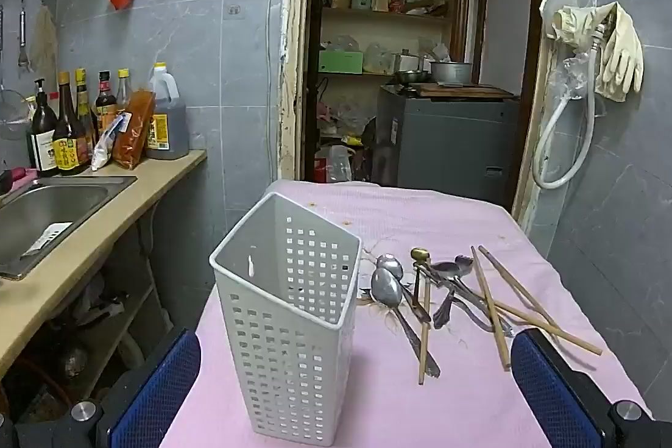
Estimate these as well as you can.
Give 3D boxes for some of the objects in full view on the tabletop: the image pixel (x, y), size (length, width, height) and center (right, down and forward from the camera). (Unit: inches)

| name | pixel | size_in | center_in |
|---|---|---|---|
| white plastic basket | [286, 274] | [4.7, 3.4, 6.2] | [-1.1, 3.2, 11.0] |

